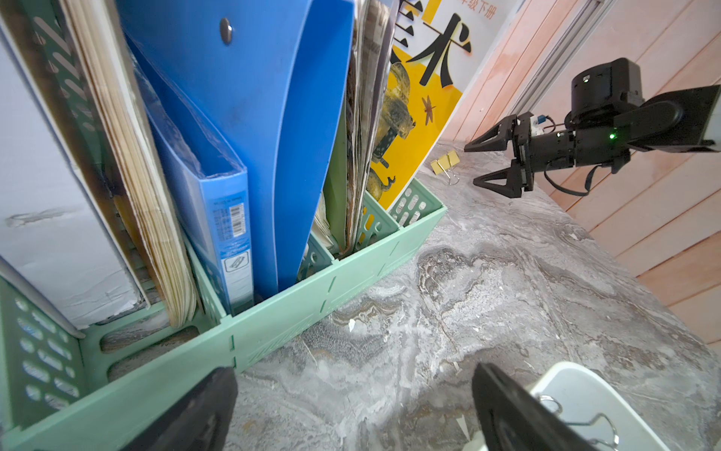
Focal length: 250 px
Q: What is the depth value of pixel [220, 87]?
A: Somewhere near 10.9 centimetres.
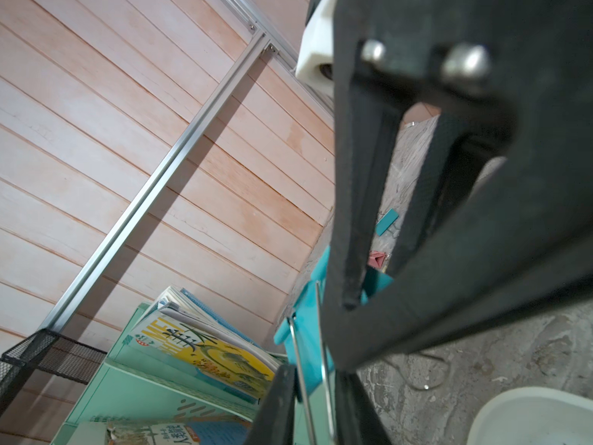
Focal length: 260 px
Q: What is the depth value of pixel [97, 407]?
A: Somewhere near 38.8 centimetres.
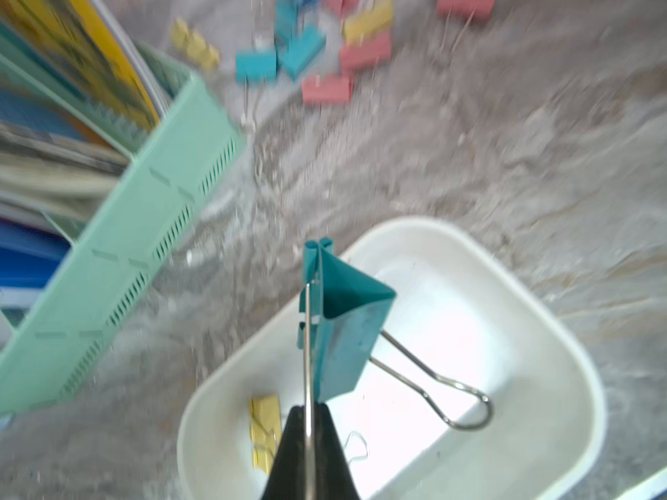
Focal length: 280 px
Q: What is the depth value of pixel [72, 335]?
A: Somewhere near 23.2 centimetres.
